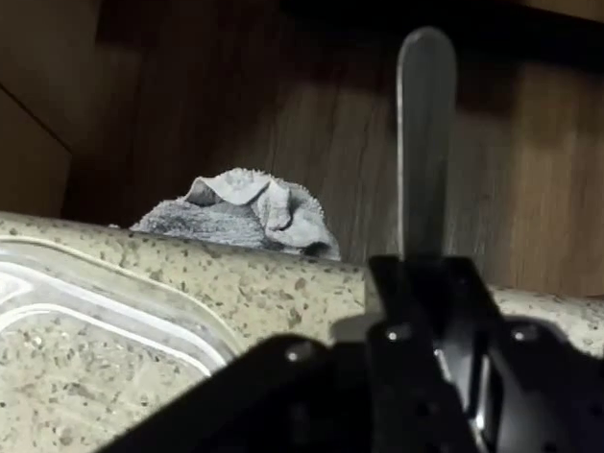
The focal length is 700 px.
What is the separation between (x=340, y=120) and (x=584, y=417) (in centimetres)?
106.9

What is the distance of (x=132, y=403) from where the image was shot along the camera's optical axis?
26.5cm

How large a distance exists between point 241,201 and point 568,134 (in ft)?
3.096

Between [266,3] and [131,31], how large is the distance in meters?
0.223

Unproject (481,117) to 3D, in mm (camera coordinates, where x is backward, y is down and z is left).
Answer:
(-1174, -181, -298)

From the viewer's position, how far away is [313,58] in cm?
115.3

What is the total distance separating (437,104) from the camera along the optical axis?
152 mm

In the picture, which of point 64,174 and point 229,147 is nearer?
point 64,174

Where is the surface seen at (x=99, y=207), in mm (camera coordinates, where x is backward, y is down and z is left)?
(-1093, -29, 315)

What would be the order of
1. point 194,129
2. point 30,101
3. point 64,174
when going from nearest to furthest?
1. point 30,101
2. point 64,174
3. point 194,129

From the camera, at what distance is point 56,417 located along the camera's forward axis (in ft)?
0.862

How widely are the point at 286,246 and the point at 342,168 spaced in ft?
2.618

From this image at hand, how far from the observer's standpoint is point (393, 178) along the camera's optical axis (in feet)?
3.756

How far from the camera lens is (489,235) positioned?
1152mm

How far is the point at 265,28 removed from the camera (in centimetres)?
115.2

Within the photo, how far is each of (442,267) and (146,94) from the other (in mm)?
1023

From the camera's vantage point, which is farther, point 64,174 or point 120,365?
point 64,174

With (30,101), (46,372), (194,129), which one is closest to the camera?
(46,372)

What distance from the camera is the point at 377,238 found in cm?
113.3

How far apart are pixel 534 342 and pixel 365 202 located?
101.5 cm

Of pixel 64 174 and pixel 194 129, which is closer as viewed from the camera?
pixel 64 174

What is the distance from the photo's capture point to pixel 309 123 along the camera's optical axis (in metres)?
1.141

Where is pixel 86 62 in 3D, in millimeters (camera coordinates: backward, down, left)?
(-1044, -242, 318)
